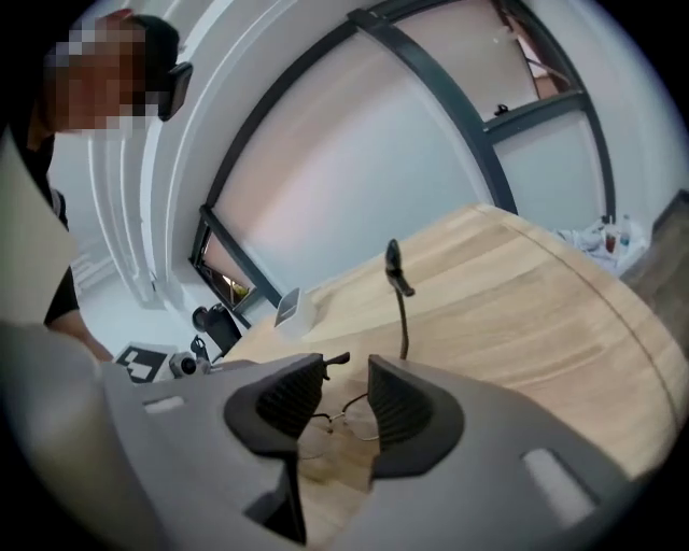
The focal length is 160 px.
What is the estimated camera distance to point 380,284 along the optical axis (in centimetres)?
36.2

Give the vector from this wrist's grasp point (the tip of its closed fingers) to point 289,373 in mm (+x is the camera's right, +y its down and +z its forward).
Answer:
(-22, 0, -31)

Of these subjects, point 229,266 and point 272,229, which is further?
point 229,266

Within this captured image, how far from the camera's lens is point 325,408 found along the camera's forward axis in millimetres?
174

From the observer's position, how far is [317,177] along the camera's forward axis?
2.762 feet

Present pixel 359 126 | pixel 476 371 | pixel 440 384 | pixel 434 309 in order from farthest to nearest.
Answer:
1. pixel 359 126
2. pixel 434 309
3. pixel 476 371
4. pixel 440 384

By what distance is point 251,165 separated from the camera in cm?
89.2

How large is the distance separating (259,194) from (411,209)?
98.9cm

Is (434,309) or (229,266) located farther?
(229,266)

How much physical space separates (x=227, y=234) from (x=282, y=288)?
703 mm

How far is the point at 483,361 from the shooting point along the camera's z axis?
4.29 inches

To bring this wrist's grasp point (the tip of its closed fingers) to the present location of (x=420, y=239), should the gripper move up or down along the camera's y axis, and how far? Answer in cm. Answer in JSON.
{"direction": "up", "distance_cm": 14.9}

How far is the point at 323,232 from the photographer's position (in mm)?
1016

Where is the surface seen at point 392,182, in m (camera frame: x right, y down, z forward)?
(0.245, -0.471, 0.754)

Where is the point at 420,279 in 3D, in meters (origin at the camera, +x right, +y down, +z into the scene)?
(0.137, 0.010, 0.278)

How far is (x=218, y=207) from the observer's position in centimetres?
115.2

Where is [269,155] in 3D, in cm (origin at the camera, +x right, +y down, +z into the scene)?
(-47.0, -74.4, 83.3)

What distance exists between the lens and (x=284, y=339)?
45.6 cm

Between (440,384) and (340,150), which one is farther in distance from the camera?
(340,150)

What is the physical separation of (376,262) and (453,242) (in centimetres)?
24.0

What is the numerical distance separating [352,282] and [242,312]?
1.998 m

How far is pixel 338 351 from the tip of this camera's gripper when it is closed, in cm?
17.3

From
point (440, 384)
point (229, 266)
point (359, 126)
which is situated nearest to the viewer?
point (440, 384)

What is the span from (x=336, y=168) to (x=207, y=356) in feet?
6.803

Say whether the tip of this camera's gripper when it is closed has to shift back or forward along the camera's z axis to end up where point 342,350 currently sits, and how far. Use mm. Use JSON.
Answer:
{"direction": "forward", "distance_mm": 150}

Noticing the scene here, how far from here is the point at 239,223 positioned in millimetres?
1173

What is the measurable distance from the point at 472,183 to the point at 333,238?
33.14 inches
